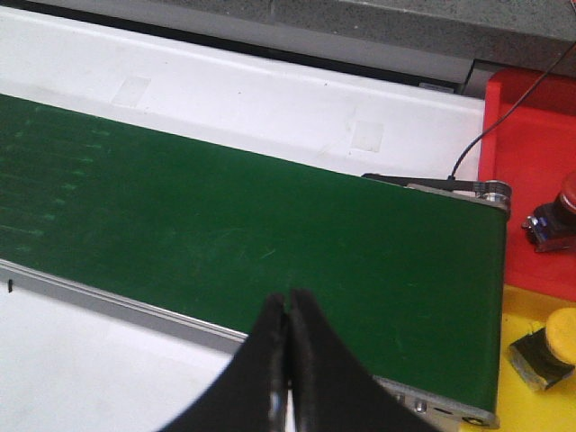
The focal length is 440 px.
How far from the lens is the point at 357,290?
306 mm

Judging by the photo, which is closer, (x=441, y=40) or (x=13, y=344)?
(x=13, y=344)

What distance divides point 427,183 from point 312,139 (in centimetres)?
14.9

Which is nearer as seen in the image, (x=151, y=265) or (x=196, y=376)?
(x=151, y=265)

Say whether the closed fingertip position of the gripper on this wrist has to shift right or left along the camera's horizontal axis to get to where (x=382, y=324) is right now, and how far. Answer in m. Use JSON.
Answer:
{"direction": "right", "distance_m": 0.060}

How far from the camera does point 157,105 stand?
503 mm

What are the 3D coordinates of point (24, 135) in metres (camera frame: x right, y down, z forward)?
(-0.234, -0.063, 0.390)

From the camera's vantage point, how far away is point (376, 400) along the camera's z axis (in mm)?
67

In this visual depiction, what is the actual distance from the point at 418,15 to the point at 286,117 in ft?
0.540

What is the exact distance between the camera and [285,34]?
0.506 m

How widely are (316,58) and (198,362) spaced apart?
0.363m

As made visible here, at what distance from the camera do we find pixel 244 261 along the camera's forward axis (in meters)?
0.321

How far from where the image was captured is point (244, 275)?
31.5 cm

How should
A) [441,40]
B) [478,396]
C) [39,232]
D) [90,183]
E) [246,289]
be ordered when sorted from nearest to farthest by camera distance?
[478,396], [246,289], [39,232], [90,183], [441,40]

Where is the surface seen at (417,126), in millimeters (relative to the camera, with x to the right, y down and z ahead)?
(135, -86, 473)

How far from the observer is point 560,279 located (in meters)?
0.373

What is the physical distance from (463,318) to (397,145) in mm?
217

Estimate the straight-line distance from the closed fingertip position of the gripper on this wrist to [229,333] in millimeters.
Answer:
193

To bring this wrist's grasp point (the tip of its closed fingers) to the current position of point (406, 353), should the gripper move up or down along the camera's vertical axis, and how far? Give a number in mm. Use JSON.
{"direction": "down", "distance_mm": 62}

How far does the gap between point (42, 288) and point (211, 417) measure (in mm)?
380

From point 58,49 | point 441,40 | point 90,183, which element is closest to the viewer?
point 90,183

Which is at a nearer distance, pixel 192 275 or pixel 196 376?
pixel 192 275

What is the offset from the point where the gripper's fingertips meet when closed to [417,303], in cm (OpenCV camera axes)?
(8.5, 3.4, 18.3)

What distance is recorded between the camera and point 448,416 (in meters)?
0.279

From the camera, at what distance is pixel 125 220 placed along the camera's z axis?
1.124ft

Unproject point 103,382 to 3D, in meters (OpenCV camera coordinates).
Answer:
(-0.147, 0.138, 0.347)

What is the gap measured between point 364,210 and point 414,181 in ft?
0.190
